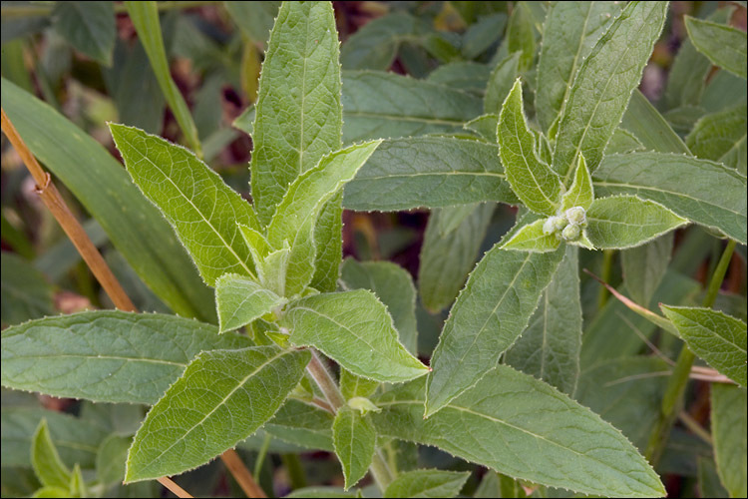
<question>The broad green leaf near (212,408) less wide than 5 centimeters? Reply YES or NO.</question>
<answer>YES</answer>
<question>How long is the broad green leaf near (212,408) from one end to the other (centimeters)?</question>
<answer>6 centimeters</answer>
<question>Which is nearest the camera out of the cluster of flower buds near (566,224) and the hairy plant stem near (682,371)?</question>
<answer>the cluster of flower buds</answer>
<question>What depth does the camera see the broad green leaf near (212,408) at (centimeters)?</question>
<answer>33 centimeters</answer>
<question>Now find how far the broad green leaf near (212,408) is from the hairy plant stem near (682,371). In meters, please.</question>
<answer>0.19 meters</answer>
